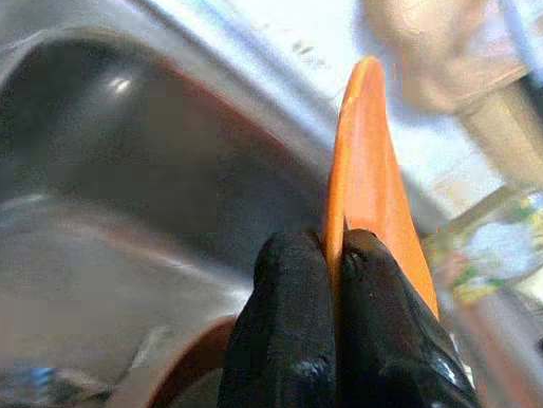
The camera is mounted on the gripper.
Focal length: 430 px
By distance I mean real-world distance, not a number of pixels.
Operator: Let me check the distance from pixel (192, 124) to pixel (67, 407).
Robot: 18.9 centimeters
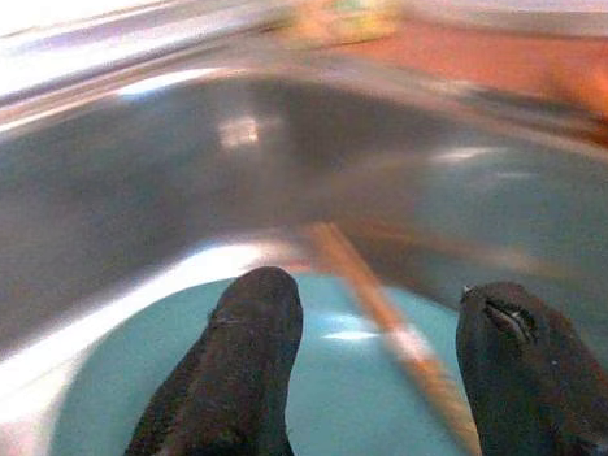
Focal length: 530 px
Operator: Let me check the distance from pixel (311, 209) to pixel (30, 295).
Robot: 18.5 centimeters
